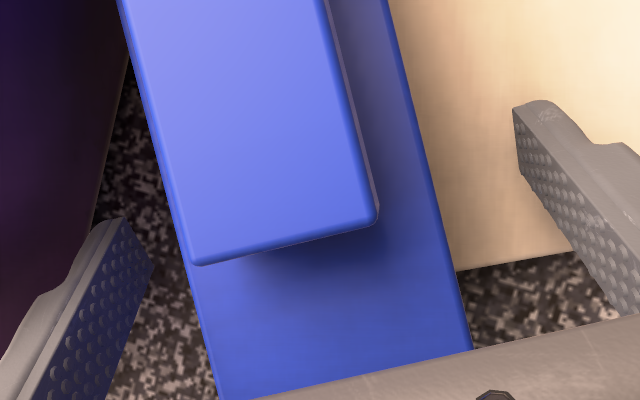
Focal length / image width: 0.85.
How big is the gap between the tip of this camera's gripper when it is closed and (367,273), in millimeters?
40

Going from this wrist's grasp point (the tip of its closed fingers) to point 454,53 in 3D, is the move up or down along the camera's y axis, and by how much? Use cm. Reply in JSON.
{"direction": "up", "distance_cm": 4.1}

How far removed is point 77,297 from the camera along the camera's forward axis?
0.128m

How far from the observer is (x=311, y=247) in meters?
0.122

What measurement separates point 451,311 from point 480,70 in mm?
76

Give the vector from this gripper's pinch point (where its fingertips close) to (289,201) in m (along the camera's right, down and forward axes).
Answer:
(-0.005, 0.002, -0.061)

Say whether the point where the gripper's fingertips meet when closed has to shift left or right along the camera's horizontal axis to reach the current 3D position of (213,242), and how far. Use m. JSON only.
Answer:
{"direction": "left", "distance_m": 0.018}

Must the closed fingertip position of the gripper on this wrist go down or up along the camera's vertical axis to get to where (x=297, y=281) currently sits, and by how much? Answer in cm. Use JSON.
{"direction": "down", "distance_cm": 2.0}

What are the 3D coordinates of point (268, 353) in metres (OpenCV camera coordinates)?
(-0.012, 0.035, 0.124)

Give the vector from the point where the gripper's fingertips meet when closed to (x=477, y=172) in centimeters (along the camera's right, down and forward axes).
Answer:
(4.7, -0.6, 0.6)

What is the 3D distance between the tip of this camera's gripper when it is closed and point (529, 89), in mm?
68

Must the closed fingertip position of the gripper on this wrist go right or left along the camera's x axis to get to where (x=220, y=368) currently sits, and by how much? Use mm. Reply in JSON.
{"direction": "left", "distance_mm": 23}

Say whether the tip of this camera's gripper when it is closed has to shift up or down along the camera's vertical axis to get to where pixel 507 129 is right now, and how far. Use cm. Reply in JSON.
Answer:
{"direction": "up", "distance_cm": 1.9}

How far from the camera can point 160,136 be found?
0.316ft

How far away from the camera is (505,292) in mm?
173

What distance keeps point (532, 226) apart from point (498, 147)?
2.5 centimetres

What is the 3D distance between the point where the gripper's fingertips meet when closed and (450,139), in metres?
0.042

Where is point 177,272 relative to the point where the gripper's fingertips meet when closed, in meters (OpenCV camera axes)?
(-0.048, 0.027, 0.031)

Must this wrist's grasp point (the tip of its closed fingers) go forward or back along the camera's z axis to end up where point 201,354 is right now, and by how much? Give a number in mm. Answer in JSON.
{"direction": "forward", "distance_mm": 32}

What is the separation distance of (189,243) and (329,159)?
0.095ft
